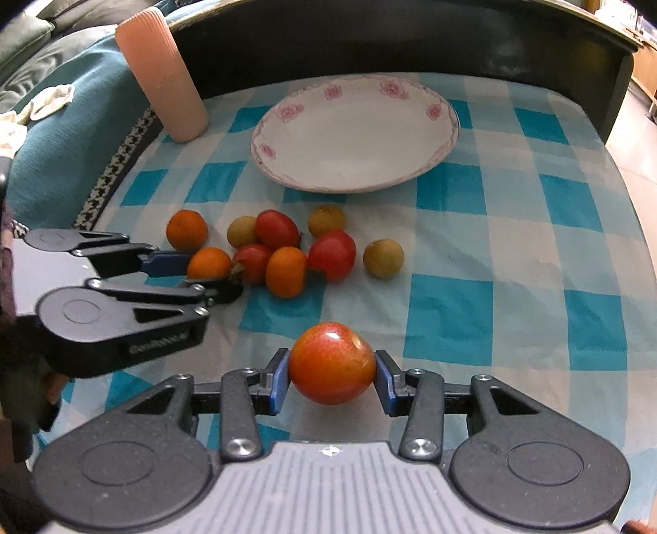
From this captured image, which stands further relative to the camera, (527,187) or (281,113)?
(281,113)

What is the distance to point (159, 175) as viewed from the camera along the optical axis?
308mm

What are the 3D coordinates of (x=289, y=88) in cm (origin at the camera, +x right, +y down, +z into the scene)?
(-5.3, -25.9, 33.9)

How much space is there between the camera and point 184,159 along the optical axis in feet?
1.021

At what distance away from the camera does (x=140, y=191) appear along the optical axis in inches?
11.86

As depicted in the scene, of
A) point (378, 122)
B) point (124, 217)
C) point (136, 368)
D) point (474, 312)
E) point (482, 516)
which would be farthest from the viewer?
point (124, 217)

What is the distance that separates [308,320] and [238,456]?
0.141 meters

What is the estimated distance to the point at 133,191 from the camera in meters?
0.305

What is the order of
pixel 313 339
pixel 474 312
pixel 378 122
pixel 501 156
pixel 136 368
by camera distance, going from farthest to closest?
pixel 378 122 → pixel 501 156 → pixel 136 368 → pixel 474 312 → pixel 313 339

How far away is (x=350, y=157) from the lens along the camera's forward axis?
248mm

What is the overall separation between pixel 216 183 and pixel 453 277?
0.233 metres

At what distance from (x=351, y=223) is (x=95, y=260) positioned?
0.179 meters

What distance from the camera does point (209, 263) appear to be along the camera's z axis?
0.654 feet

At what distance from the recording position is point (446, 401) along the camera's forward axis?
89mm

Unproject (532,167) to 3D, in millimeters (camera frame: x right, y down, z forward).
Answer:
(181, -105, 214)

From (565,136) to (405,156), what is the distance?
19.2 centimetres

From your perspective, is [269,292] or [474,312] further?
[269,292]

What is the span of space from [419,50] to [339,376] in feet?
1.174

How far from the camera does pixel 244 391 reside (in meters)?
0.083

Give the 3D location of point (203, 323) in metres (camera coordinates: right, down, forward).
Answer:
(-0.063, 0.019, 0.143)

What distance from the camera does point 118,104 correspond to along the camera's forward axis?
0.273 meters

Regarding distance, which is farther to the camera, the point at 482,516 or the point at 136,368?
the point at 136,368
